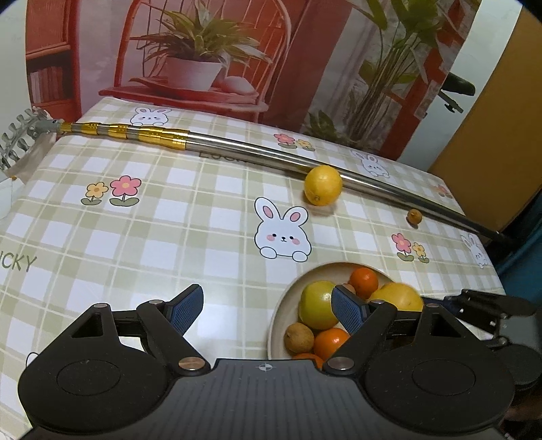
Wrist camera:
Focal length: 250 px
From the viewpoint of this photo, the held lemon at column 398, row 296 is 175 millimeters away.
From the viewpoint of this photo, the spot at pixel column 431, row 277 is 341 millimeters away.
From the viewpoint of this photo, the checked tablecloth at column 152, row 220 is 269 millimeters away.
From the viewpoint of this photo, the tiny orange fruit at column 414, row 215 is 398 millimeters away.
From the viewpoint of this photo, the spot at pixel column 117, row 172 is 296 millimeters away.
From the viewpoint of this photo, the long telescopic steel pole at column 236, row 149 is 362 millimeters away.
